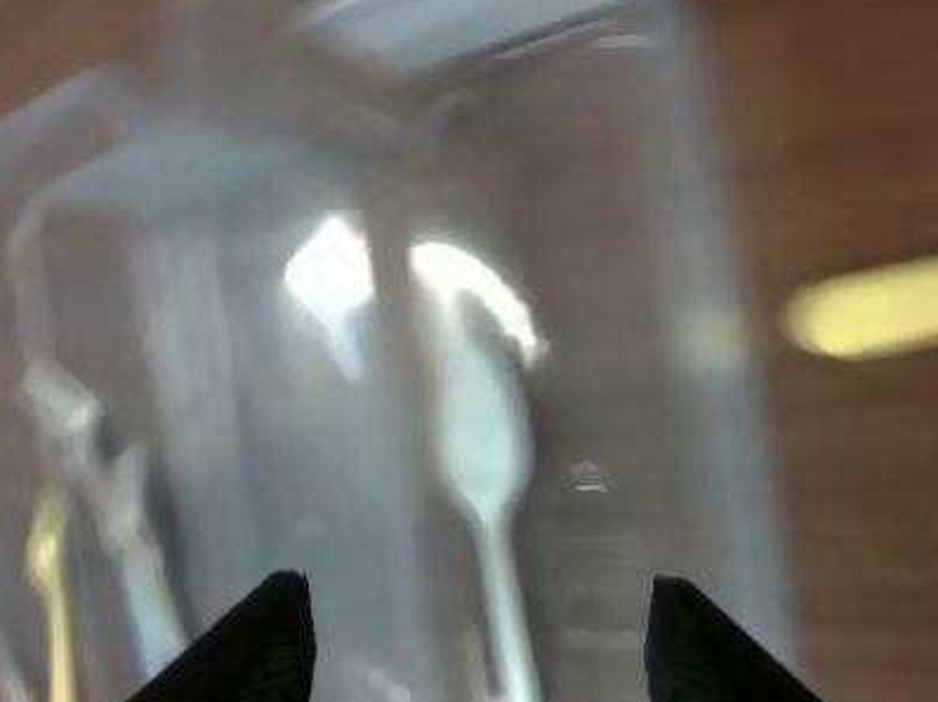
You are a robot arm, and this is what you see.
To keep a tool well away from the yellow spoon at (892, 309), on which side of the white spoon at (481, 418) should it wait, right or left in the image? left
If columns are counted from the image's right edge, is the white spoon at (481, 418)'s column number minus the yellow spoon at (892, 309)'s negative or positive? positive
